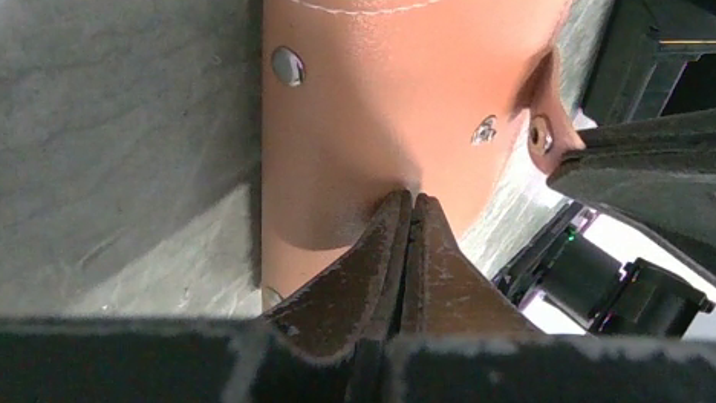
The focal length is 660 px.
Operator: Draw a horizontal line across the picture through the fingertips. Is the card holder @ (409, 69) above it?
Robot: Yes.
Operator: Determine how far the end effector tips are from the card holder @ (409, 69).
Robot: I'd put it at 4.5 centimeters.
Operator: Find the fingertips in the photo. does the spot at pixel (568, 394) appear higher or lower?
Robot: The spot at pixel (568, 394) is lower in the photo.
